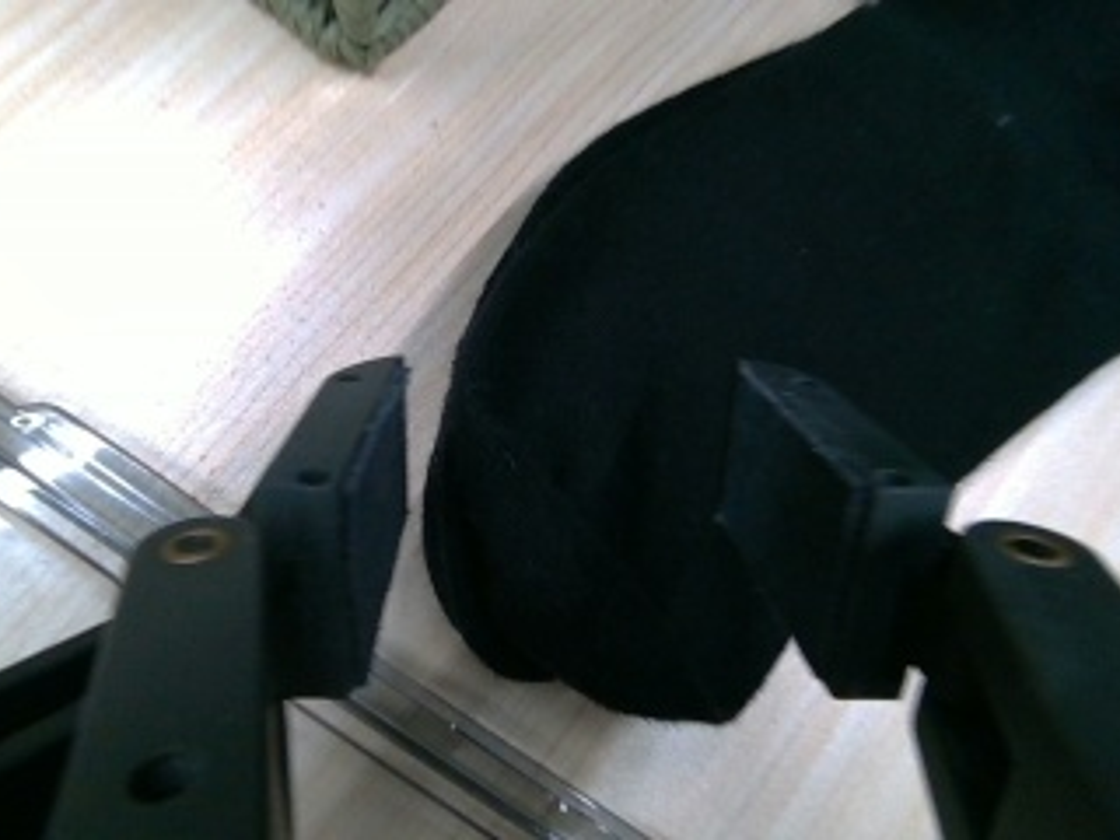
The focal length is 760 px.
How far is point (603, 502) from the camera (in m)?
0.11
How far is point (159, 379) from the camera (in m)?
0.12
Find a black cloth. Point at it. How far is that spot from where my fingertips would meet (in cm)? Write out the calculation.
Where the fingertips would meet: pixel (585, 433), depth ≈ 11.2 cm
Black cloth: pixel (936, 204), depth ≈ 14.4 cm
Ahead = object depth - fingertip depth = 14.4 - 11.2 = 3.2 cm
Right of the fingertips ≈ 7.0 cm
Down from the fingertips ≈ -4.3 cm
Total distance = sqrt(ahead^2 + right^2 + down^2) = sqrt(3.2^2 + 7.0^2 + (-4.3)^2) = 8.8 cm
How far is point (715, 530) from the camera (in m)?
0.12
